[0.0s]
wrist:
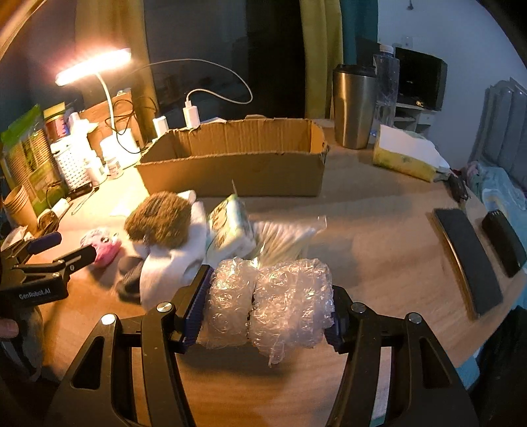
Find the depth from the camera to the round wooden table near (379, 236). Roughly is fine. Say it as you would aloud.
Twenty centimetres.
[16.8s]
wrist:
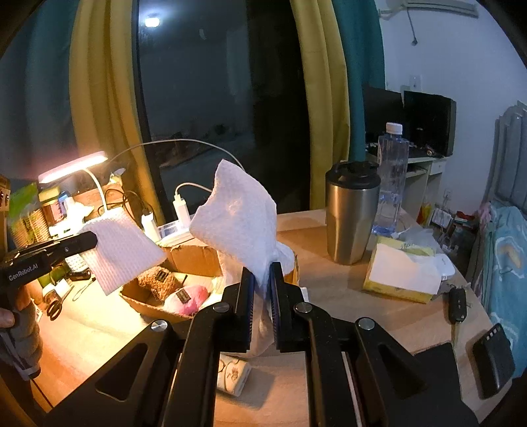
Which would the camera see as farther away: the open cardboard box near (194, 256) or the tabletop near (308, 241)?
The tabletop.
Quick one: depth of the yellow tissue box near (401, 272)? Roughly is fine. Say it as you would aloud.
Twenty-three centimetres.
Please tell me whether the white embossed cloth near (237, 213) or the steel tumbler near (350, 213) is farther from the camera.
The steel tumbler.
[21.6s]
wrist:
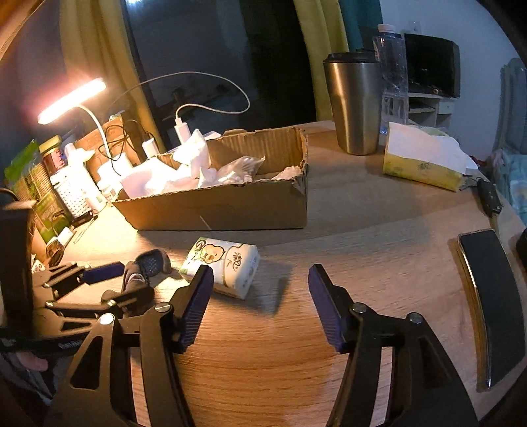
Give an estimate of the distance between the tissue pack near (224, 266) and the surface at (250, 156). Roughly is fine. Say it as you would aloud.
Sixteen centimetres.
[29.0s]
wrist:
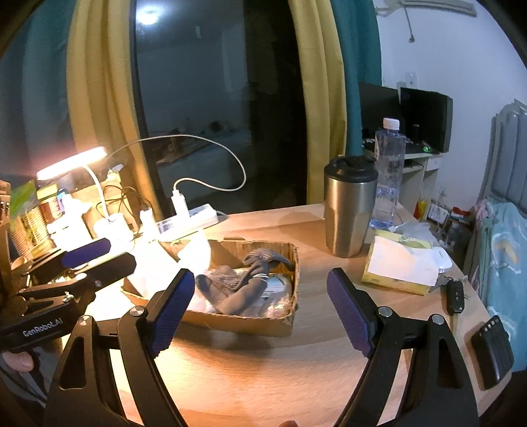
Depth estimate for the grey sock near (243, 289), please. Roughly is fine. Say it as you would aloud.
Twenty-four centimetres.
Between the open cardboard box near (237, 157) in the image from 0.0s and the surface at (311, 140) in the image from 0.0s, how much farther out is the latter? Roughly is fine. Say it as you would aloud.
Nine centimetres.
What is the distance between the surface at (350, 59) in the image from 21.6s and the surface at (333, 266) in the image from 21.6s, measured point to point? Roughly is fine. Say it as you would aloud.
Twenty-six centimetres.
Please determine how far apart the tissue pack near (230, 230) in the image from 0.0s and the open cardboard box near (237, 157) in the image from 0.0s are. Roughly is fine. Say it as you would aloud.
Nine centimetres.
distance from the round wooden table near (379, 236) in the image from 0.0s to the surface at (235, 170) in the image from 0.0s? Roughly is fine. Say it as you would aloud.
Nineteen centimetres.
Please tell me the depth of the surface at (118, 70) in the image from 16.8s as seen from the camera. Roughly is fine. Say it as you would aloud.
Thirty-five centimetres.
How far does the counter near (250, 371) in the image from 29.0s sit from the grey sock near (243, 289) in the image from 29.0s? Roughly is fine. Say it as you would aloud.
Eleven centimetres.
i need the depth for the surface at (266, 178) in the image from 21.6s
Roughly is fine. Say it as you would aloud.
Twenty-nine centimetres.
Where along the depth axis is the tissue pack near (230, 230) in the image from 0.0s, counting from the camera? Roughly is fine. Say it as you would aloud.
Seventeen centimetres.
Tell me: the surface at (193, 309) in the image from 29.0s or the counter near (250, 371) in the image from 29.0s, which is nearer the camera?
The counter near (250, 371) in the image from 29.0s.
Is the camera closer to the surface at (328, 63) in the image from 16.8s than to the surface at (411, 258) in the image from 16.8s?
No.
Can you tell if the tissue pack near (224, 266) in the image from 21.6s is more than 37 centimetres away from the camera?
No.
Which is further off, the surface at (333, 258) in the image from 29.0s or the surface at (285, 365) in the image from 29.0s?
The surface at (333, 258) in the image from 29.0s.
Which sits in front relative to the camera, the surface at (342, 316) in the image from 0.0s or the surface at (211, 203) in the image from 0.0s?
The surface at (342, 316) in the image from 0.0s.
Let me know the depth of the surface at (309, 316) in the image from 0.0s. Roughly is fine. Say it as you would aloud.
Seven centimetres.
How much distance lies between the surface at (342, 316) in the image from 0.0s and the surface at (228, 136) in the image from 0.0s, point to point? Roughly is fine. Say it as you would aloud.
Thirty-three centimetres.
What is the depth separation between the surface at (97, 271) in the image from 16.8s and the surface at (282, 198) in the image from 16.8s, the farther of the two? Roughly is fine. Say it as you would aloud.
Eighty-nine centimetres.
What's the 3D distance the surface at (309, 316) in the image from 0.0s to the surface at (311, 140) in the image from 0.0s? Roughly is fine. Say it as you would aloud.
Thirty centimetres.
